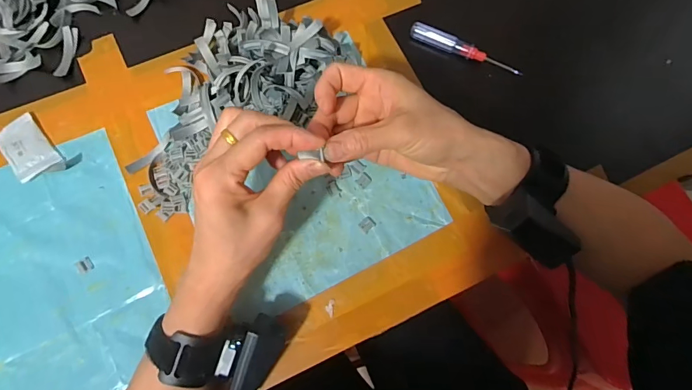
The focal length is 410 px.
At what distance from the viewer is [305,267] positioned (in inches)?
14.74

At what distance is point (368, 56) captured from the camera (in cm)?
43.1

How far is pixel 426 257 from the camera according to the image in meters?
0.379

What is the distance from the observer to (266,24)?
1.345 ft

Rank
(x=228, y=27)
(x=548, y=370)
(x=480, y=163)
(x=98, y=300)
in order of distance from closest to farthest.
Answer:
(x=480, y=163) < (x=98, y=300) < (x=228, y=27) < (x=548, y=370)

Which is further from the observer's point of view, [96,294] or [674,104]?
[674,104]

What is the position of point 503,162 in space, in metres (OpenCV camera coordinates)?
(0.124, -0.026, 0.322)

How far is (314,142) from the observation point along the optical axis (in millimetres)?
280

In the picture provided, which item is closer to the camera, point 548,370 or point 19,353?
point 19,353

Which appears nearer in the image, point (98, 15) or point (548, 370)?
point (98, 15)

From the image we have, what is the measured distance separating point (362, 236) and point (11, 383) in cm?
32.0

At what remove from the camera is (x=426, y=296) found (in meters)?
0.369

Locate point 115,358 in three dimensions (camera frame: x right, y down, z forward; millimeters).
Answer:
(-196, 138, 349)

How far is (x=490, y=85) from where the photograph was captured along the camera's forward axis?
0.439 metres

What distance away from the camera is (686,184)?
117.9 centimetres

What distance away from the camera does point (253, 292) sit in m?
0.368

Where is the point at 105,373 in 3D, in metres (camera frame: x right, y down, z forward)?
(-0.202, 0.150, 0.345)

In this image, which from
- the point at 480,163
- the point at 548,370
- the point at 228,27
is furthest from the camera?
the point at 548,370

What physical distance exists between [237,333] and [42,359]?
182 millimetres

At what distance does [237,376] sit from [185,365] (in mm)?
45

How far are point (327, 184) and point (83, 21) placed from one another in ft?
1.027

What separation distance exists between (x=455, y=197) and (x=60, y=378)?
1.244ft

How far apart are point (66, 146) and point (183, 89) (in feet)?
0.405
